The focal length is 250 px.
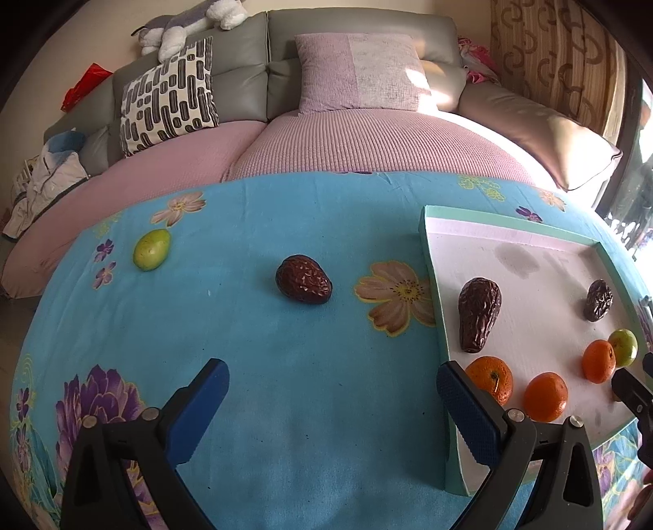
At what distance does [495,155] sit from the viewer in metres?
0.385

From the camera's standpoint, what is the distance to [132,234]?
0.870 feet

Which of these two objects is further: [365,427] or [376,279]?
[376,279]

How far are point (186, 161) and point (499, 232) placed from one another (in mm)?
585

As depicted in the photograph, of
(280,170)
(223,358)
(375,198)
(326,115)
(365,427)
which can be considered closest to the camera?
(365,427)

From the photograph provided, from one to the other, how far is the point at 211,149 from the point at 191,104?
0.947 feet

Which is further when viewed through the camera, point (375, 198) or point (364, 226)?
point (375, 198)

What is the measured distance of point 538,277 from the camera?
19.3 centimetres

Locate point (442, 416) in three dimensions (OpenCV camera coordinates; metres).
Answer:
(0.071, 0.082, 0.133)

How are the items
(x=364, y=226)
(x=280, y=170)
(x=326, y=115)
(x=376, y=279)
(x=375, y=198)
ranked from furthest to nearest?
(x=326, y=115), (x=280, y=170), (x=375, y=198), (x=364, y=226), (x=376, y=279)

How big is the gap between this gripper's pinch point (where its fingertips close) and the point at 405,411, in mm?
64

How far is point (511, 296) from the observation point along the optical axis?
18.2 centimetres

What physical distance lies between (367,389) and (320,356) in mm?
38

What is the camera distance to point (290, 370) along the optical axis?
159 mm

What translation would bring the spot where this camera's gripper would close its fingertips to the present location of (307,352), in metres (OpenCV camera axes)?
(-0.016, 0.009, 0.037)

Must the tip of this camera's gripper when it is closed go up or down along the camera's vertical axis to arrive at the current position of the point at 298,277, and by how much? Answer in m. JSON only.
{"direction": "up", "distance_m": 0.042}

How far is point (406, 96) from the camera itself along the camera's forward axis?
0.528m

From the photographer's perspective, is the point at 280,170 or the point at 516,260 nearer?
the point at 516,260

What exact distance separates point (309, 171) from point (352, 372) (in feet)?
1.035

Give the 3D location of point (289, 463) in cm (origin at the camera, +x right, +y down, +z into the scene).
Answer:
(-2.5, 10.4, 12.0)

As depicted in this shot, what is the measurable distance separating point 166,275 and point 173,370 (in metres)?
0.110

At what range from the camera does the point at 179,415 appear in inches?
2.49

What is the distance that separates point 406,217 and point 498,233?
10.5 cm

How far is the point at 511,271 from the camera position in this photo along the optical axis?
19.9 cm

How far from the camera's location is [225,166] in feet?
1.472

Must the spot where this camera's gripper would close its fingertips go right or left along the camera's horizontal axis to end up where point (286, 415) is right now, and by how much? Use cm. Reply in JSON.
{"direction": "left", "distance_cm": 2.7}

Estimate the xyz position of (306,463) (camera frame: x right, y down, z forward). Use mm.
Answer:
(-14, 103, 120)
